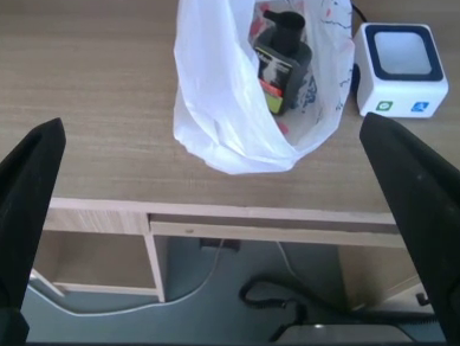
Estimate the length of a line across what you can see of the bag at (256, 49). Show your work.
Actual size ≈ 21.0 cm
Edges: (174, 49), (352, 49)
Size in the image = 352 - 174 = 178 px
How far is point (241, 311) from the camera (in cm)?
99.8
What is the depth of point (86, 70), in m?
0.53
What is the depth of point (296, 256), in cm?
107.3
